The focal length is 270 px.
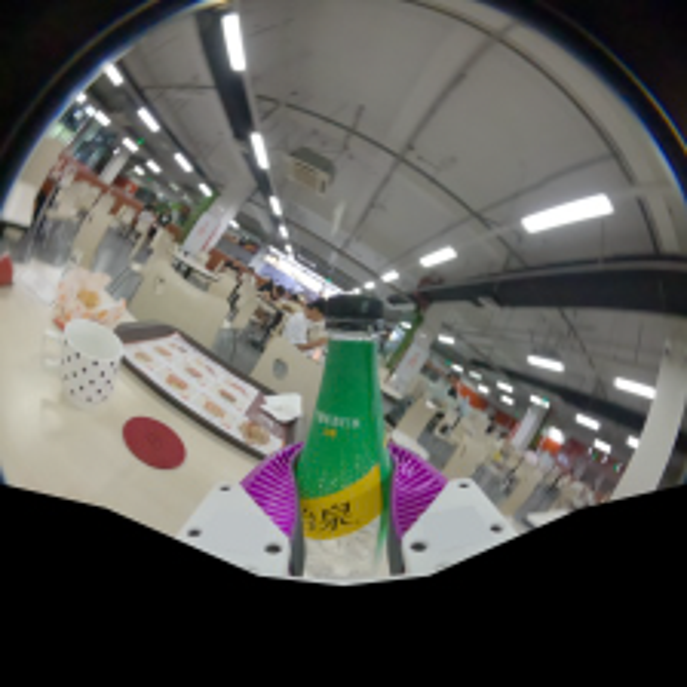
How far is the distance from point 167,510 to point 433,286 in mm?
6544

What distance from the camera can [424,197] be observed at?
3608 millimetres

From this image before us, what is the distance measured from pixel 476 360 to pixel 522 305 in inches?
179.07

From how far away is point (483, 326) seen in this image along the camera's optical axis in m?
6.58

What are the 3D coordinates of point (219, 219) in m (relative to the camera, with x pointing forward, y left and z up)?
(5.297, 2.947, 2.872)

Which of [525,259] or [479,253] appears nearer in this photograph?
[525,259]

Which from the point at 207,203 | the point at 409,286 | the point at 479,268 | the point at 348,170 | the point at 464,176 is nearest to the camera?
the point at 464,176

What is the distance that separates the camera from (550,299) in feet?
9.82

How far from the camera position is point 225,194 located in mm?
5269

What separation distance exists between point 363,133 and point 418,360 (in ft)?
19.21

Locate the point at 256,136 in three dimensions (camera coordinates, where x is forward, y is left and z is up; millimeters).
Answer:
(2822, 1284, 2961)

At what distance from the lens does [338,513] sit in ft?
0.32

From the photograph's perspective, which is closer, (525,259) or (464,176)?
(464,176)

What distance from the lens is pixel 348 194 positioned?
4672 millimetres

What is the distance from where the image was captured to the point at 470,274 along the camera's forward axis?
5066mm

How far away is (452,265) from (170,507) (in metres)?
5.88

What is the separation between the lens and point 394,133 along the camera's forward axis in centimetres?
265.5

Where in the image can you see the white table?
[47,430]
